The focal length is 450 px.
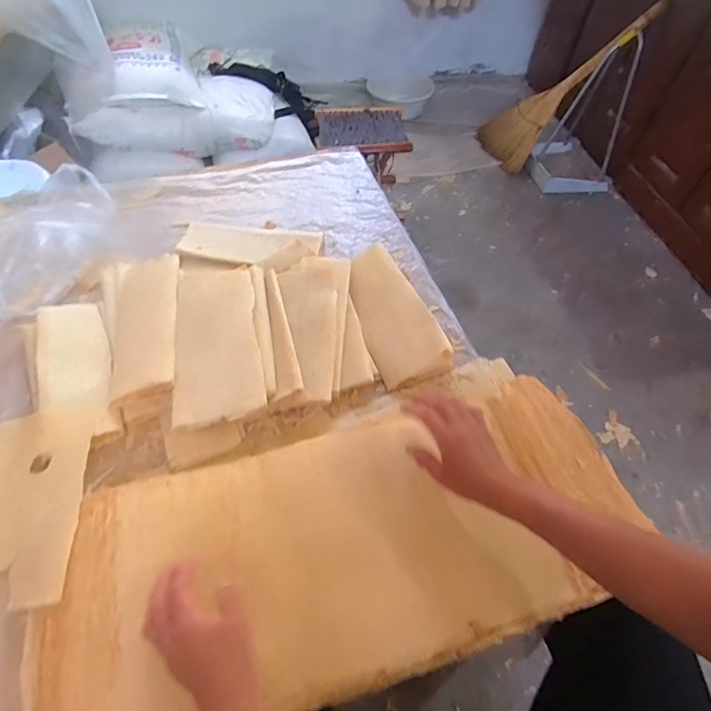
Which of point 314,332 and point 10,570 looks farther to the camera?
point 314,332

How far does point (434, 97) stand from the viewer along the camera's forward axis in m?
2.57

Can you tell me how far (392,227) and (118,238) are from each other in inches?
22.27

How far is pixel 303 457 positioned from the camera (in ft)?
1.98

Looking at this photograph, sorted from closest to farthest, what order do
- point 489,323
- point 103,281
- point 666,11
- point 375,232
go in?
point 103,281 → point 375,232 → point 489,323 → point 666,11

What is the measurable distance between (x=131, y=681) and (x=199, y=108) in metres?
1.78

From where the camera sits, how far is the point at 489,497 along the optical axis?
49.2 centimetres

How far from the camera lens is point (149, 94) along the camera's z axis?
1627 mm

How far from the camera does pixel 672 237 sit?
1731 mm

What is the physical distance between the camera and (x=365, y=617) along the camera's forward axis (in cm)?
50.7

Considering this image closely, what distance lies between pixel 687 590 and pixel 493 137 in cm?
219.4

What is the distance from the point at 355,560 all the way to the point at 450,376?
0.34 meters

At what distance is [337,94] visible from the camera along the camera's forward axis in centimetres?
223.5

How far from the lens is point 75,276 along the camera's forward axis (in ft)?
2.78

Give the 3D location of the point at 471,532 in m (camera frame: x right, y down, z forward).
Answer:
(0.142, 0.217, 0.554)

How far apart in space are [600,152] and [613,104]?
0.649 feet

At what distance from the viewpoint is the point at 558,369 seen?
1.36 m

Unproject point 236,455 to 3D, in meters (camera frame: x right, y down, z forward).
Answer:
(-0.172, 0.144, 0.651)

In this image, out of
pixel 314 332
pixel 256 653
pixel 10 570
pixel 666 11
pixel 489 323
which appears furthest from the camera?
pixel 666 11

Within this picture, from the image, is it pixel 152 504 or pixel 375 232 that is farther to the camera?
pixel 375 232

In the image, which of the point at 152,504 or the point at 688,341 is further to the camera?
the point at 688,341

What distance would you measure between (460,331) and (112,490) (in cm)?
58.9

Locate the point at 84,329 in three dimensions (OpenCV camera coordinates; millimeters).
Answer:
(-458, -44, 763)
